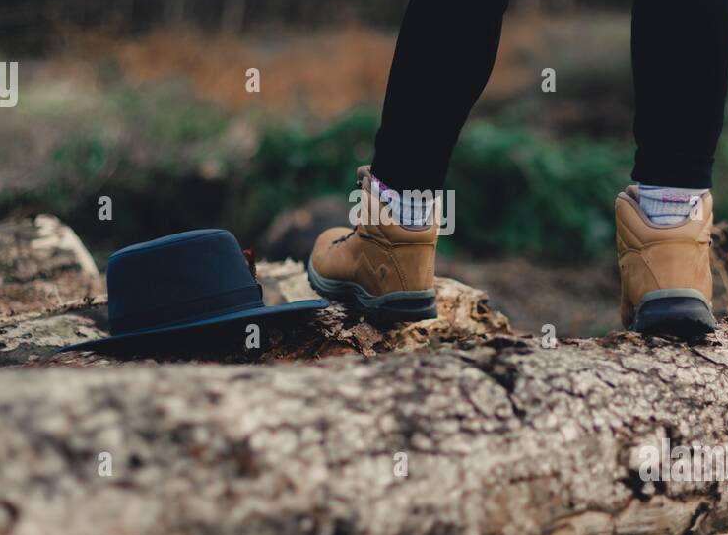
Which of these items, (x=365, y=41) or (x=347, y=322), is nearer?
(x=347, y=322)

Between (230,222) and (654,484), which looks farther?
(230,222)

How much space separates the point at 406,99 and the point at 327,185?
11.6 feet

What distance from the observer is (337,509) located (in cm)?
144

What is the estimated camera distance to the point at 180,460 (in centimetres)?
137

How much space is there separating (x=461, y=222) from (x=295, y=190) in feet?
3.07

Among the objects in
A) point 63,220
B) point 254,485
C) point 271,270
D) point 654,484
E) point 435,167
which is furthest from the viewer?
point 63,220

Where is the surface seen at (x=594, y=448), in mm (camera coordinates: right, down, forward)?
(367, 288, 1657)

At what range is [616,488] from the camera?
166 centimetres

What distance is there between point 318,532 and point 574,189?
4549 millimetres

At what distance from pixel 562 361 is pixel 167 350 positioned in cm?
81

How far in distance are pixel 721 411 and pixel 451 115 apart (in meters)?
0.76

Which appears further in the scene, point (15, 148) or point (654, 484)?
point (15, 148)

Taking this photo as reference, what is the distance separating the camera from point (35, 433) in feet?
4.32

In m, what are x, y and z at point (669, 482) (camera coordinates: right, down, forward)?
(0.50, 0.35, 1.70)

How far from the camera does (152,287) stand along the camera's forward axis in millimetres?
2117

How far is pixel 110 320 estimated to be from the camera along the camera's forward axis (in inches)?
84.3

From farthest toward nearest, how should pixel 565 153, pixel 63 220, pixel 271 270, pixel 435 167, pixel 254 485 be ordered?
pixel 565 153, pixel 63 220, pixel 271 270, pixel 435 167, pixel 254 485

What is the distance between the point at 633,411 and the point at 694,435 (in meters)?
0.12

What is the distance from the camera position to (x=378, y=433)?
5.01 ft

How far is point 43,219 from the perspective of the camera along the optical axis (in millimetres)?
3557

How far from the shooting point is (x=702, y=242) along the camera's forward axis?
2.00 m

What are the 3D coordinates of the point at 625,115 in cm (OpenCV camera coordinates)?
(193, -112, 767)
